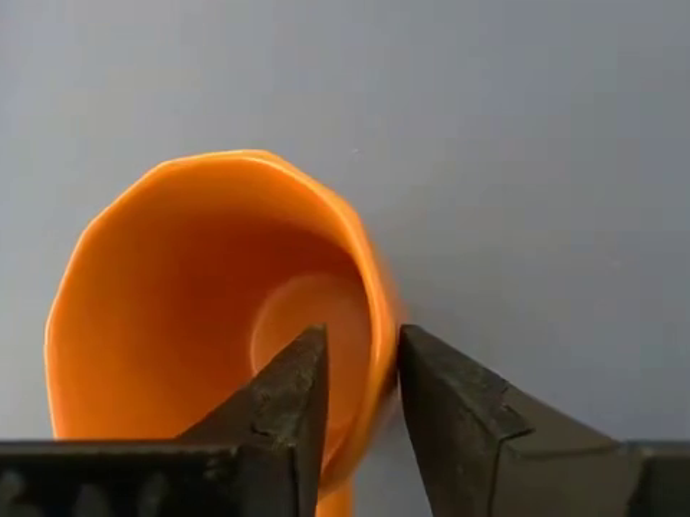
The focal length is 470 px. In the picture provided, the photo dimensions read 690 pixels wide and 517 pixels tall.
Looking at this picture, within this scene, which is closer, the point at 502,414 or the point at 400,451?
the point at 502,414

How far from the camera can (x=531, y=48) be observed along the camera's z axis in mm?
194

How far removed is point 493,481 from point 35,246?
27.3 cm

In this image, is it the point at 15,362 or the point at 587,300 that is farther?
the point at 15,362

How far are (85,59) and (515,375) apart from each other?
0.288 meters

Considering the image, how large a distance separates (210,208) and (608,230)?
0.140 metres

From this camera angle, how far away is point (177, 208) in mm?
122

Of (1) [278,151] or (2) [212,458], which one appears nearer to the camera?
(2) [212,458]

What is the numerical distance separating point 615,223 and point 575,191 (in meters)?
0.018

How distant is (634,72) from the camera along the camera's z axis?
0.181 meters

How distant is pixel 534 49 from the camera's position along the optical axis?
194mm

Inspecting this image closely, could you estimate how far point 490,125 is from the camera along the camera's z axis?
19.2 centimetres

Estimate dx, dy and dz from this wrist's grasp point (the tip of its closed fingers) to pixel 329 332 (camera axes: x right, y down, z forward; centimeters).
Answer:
(-1.0, 0.6, 5.5)

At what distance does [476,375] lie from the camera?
0.079 meters

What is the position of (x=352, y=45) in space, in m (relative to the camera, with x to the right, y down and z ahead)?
(0.003, -0.100, 0.219)

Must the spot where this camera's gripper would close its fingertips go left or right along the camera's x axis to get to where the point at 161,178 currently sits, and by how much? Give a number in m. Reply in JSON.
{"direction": "left", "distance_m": 0.050}

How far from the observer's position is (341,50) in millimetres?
220

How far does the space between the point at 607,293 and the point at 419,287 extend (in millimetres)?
66

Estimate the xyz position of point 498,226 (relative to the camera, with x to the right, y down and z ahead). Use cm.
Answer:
(5.9, -1.2, 18.4)

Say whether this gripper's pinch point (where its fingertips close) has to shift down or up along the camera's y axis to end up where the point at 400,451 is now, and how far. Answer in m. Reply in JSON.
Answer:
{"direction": "down", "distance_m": 0.053}

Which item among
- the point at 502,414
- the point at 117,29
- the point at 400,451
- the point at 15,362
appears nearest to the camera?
the point at 502,414

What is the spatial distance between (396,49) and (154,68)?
0.443 feet

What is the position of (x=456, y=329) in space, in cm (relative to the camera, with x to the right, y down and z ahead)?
(4.2, 2.7, 18.0)

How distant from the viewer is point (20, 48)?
0.952 feet

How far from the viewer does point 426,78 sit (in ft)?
0.673

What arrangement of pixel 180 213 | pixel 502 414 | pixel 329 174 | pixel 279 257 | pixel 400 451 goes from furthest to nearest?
pixel 329 174 > pixel 400 451 > pixel 279 257 > pixel 180 213 > pixel 502 414

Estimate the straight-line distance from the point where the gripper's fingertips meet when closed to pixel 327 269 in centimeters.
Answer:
5.8
